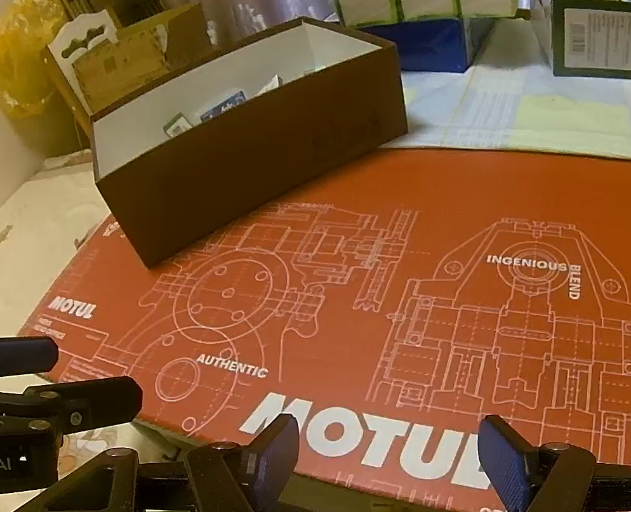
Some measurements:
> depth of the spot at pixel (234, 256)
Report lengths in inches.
It's 18.5 inches away.
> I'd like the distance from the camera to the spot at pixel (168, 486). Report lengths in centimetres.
The spot at pixel (168, 486) sits about 8.4 centimetres away.
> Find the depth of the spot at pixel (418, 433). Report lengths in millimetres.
Estimated at 287 millimetres.
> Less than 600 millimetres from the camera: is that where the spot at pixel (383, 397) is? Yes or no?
yes
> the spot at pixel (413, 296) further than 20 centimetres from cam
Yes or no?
yes
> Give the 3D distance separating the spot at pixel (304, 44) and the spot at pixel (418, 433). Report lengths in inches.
23.3 inches or so.
